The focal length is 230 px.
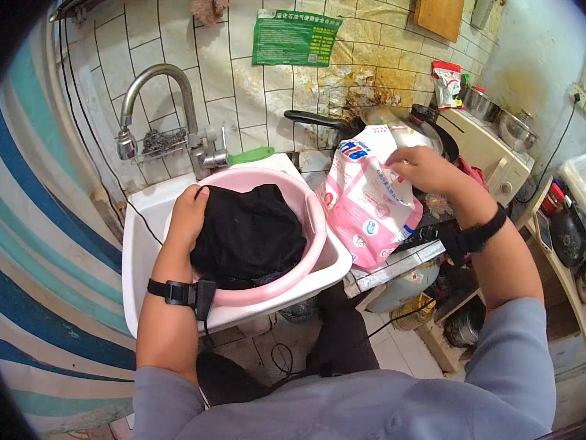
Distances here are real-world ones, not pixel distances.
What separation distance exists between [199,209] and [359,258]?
0.320 metres

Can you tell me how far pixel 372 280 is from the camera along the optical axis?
0.486m

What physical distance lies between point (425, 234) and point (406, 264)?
9.3 centimetres

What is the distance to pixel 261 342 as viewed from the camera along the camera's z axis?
1.043 meters

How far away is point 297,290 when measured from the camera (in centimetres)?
39.5

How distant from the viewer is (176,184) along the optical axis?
543 millimetres

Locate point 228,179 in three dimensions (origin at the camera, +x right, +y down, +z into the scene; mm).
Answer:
(-157, -98, 528)

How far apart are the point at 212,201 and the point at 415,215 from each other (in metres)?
0.377

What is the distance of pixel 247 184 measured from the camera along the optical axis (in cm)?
52.2

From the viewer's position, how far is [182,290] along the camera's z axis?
300mm

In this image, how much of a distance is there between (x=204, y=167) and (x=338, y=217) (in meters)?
0.352

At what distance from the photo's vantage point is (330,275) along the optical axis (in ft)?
1.371

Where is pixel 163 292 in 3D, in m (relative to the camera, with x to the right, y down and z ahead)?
(-0.199, 0.106, 0.287)

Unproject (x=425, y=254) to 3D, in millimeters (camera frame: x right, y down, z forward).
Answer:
(351, 90, 520)

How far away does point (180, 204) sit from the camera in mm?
350

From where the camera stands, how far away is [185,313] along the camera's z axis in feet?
0.962
